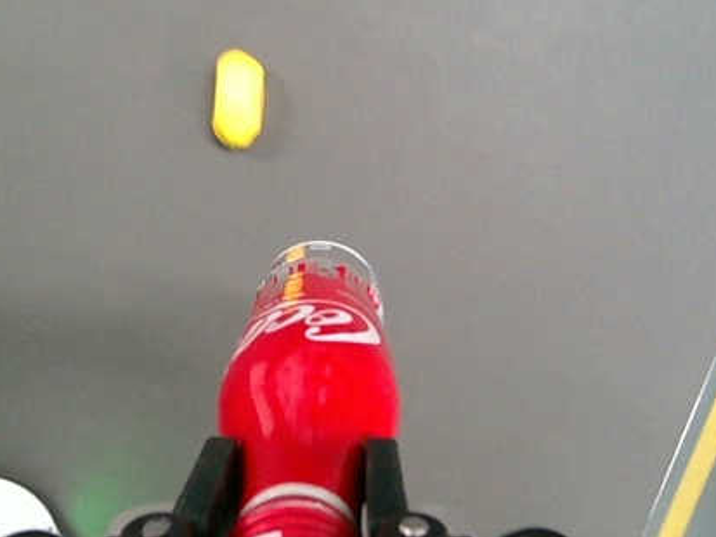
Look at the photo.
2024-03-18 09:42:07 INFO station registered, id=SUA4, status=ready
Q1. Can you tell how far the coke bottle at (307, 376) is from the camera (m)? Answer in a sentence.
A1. The coke bottle at (307, 376) is at a depth of 0.159 m.

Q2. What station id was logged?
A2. The logged station id is SUA4.

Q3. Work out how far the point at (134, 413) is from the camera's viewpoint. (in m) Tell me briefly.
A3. The point at (134, 413) is at a depth of 0.671 m.

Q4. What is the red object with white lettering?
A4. A Coca-Cola bottle

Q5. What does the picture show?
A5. A gripper holds a red Coca-Cola bottle over a grey surface, with a small yellow object lying further away.

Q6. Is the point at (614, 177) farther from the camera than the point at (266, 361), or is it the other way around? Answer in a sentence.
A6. Comparing the point at (266, 361) and the point at (614, 177), the more distant object is the point at (614, 177).

